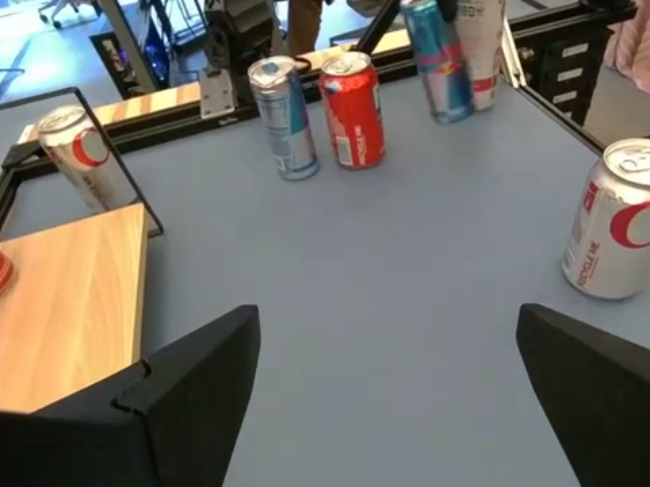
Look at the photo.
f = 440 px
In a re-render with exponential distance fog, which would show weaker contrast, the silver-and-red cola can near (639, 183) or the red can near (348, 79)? The red can.
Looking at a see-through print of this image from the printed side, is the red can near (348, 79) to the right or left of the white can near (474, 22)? Left.
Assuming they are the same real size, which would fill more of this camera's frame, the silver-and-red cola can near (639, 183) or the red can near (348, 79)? The silver-and-red cola can.
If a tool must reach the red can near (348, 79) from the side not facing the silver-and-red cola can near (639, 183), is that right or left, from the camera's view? Left.
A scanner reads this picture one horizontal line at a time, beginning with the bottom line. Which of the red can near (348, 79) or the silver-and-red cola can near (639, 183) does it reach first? The silver-and-red cola can.
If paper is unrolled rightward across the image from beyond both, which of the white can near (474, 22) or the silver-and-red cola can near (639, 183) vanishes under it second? The silver-and-red cola can.
